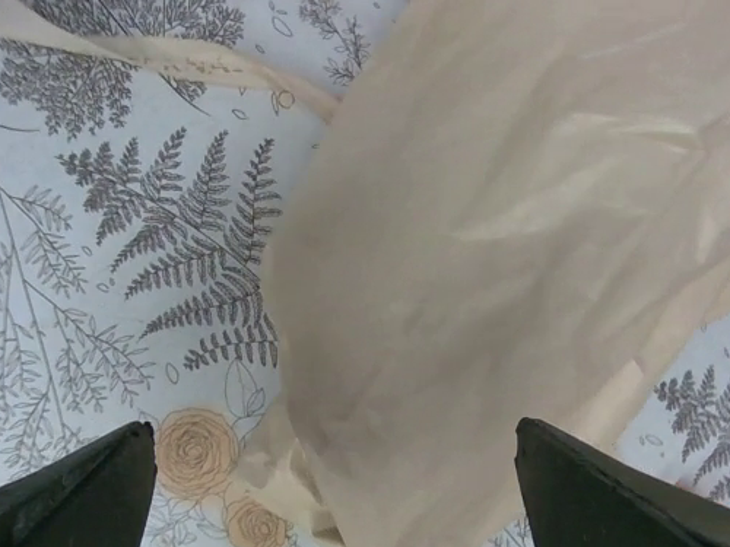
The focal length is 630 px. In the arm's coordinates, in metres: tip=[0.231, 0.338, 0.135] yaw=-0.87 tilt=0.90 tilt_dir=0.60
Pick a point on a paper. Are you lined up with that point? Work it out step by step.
Paper: at (634, 156)
Going straight down, the gripper lands at: (319, 422)
Gap right in the picture: about 0.085 m
Gap up in the picture: about 0.073 m
Picture right, in the arm's axes = (cos(yaw), sin(yaw)) = (cos(-0.87), sin(-0.87)) = (0.645, -0.764)
Picture up, in the arm's axes = (-sin(yaw), cos(yaw)) = (0.764, 0.645)
Move = gap right * picture right + gap up * picture up = 0.085 * (0.645, -0.764) + 0.073 * (0.764, 0.645) = (0.111, -0.018) m
New position = tip + move = (0.231, 0.338) + (0.111, -0.018) = (0.342, 0.320) m
Length of the move = sqrt(0.111^2 + (-0.018)^2) = 0.112 m
Lined up (within 0.02 m)? 0.112 >= 0.02, so no
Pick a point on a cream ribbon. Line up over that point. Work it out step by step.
Cream ribbon: at (187, 59)
Going straight down, the gripper lands at: (319, 422)
Gap right in the picture: about -0.049 m
Gap up in the picture: about 0.148 m
Picture right, in the arm's axes = (cos(yaw), sin(yaw)) = (cos(-0.87), sin(-0.87)) = (0.645, -0.764)
Picture up, in the arm's axes = (-sin(yaw), cos(yaw)) = (0.764, 0.645)
Move = gap right * picture right + gap up * picture up = -0.049 * (0.645, -0.764) + 0.148 * (0.764, 0.645) = (0.081, 0.133) m
New position = tip + move = (0.231, 0.338) + (0.081, 0.133) = (0.312, 0.471) m
Length of the move = sqrt(0.081^2 + 0.133^2) = 0.156 m
Lined up before the move (within 0.02 m)? 0.156 >= 0.02, so no
